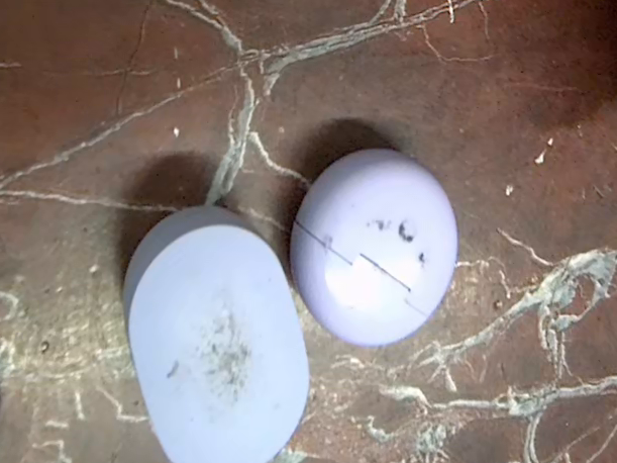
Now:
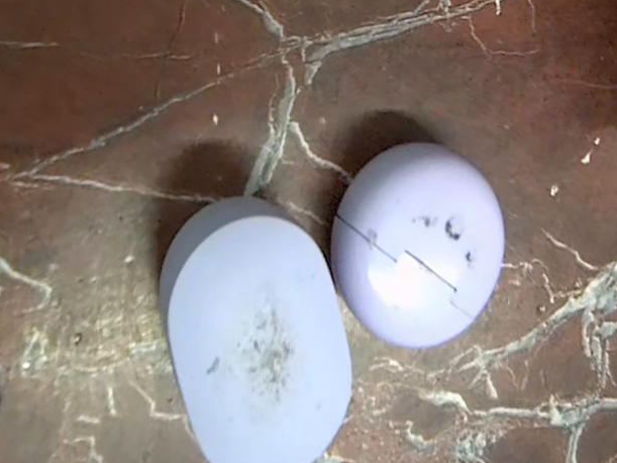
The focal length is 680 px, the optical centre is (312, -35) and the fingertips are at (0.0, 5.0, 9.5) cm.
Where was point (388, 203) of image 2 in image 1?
[343, 208]
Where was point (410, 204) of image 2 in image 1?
[364, 209]
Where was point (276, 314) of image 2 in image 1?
[233, 319]
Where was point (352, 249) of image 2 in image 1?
[310, 253]
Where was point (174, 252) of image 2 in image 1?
[135, 261]
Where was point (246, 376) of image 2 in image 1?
[205, 378]
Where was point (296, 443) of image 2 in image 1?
[255, 441]
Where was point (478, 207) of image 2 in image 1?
[430, 210]
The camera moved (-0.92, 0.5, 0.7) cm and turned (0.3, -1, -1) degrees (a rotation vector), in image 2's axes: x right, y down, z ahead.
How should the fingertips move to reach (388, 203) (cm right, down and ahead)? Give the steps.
Same point in image 1: (343, 208)
Lens distortion: small
Without the rotation = (343, 208) rotated by (-0.3, 1, 1) degrees = (351, 213)
Parallax in x = 351 − 388 = -37 px
Pixels from centre = 351 − 312 = 39 px
Depth = (focal length × move right − pixels from centre × move ahead) ÷ parallax = (680 × (-0.92) − 39 × 0.7) ÷ (-37) = (-625.6 − 27.3) ÷ (-37) = -652.9 ÷ (-37) = 17.6 cm
Right of the camera ≈ 2.0 cm
Down from the camera ≈ 5.8 cm
From the fingertips = (right, down, depth) − fingertips = (2.0, 5.8, 17.6) − (0.0, 5.0, 9.5) = (2.0, 0.8, 8.1) cm
If I closed now, would that point be between the fingertips? no
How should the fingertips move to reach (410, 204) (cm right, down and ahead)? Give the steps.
Same point in image 1: (364, 209)
Lens distortion: small
Without the rotation = (364, 209) rotated by (-0.3, 1, 1) degrees = (372, 214)
Parallax in x = 372 − 410 = -38 px
Pixels from centre = 372 − 312 = 60 px
Depth = (focal length × move right − pixels from centre × move ahead) ÷ parallax = (680 × (-0.92) − 60 × 0.7) ÷ (-38) = (-625.6 − 42) ÷ (-38) = -667.6 ÷ (-38) = 17.6 cm
Right of the camera ≈ 2.5 cm
Down from the camera ≈ 5.8 cm
From the fingertips = (right, down, depth) − fingertips = (2.5, 5.8, 17.6) − (0.0, 5.0, 9.5) = (2.5, 0.8, 8.1) cm
If I closed now, would that point be between the fingertips? no
